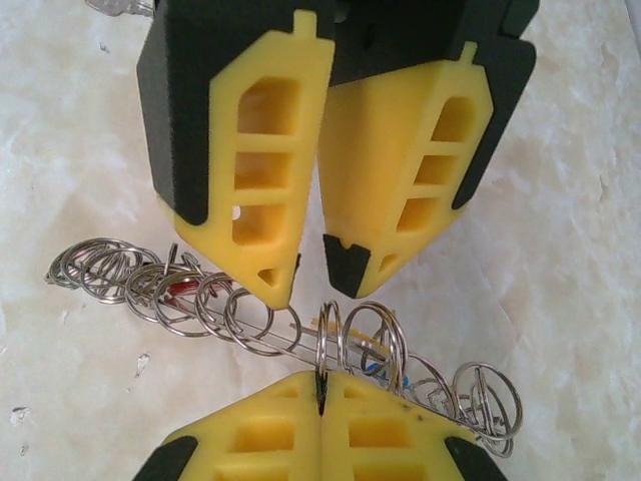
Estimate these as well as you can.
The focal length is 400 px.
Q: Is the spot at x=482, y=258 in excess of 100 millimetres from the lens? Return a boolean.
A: true
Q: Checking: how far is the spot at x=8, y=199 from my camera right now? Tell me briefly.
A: Approximately 193 millimetres.
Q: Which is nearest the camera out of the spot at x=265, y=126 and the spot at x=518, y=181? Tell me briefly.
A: the spot at x=265, y=126
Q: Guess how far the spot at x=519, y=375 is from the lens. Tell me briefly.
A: Roughly 285 millimetres from the viewpoint.
